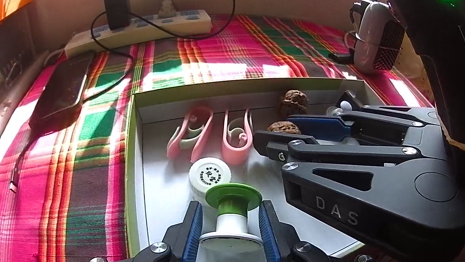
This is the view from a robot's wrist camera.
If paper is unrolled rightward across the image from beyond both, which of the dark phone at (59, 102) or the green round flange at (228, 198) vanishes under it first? The dark phone
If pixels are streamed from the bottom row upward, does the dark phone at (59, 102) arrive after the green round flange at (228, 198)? Yes
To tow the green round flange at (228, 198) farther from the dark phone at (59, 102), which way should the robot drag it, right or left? Right
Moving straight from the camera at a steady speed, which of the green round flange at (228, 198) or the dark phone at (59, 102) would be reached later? The dark phone
